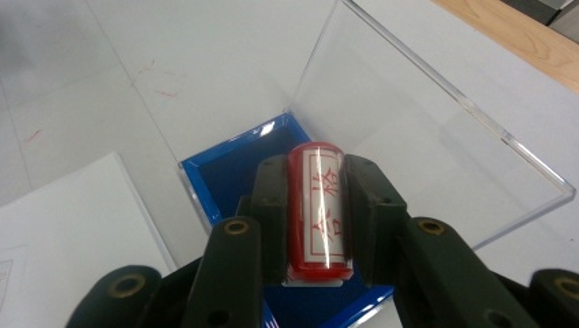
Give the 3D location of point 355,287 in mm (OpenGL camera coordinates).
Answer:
(35, -66, -157)

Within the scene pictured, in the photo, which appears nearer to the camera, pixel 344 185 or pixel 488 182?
pixel 344 185

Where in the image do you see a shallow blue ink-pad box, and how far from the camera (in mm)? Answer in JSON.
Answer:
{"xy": [226, 167], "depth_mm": 193}

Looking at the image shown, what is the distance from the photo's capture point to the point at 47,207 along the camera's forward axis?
0.191m

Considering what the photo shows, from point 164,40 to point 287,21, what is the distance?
119 millimetres

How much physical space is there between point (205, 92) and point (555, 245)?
26.7 cm

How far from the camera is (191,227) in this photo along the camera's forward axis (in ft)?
0.620

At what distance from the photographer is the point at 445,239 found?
6.5 centimetres

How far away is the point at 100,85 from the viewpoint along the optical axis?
248mm

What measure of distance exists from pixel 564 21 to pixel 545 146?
154.0 cm

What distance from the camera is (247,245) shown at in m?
0.064

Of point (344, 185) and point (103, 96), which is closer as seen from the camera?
point (344, 185)

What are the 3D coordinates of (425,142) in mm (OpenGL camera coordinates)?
(98, 15, -213)

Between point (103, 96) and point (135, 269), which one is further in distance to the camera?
point (103, 96)

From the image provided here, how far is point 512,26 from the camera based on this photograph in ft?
1.045

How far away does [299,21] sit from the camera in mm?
291

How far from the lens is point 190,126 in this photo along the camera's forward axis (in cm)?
22.8

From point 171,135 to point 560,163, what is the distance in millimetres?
287
